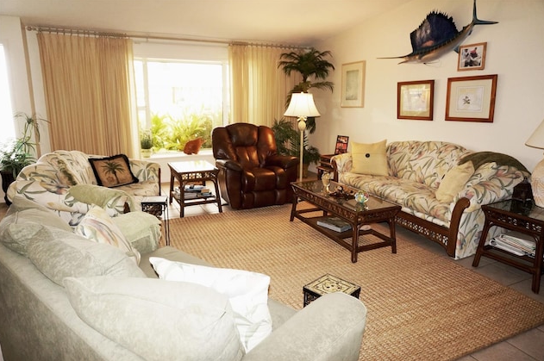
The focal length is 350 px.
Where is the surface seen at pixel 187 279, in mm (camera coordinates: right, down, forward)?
(-295, 346, 1235)

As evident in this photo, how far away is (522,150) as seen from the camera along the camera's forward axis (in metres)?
3.54

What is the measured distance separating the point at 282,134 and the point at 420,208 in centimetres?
341

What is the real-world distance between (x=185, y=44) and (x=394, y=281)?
5230 mm

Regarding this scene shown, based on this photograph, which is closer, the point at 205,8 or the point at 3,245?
the point at 3,245

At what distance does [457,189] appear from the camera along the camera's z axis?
331 centimetres

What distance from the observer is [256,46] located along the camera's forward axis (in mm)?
6528

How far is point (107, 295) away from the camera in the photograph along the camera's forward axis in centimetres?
99

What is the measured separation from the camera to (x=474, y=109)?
155 inches

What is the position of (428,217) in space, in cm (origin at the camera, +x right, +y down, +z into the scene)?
(151, 36, 340)

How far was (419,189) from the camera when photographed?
3.87 m

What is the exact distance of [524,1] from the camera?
11.2 ft

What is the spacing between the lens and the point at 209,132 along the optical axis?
6938 mm

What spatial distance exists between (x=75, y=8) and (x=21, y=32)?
1.02m

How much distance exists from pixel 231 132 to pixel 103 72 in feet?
7.69

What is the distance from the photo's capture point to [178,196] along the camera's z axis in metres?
4.49

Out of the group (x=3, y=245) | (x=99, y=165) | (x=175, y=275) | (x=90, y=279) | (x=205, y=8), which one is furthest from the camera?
(x=205, y=8)

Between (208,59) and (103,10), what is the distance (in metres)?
2.16

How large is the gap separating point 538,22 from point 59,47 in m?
6.01

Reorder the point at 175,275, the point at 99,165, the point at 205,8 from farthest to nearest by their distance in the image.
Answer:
the point at 205,8
the point at 99,165
the point at 175,275

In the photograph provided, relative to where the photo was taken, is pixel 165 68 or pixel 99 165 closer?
pixel 99 165

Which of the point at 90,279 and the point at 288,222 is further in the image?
the point at 288,222

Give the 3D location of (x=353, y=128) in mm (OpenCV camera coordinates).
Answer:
(1364, -870, 5940)
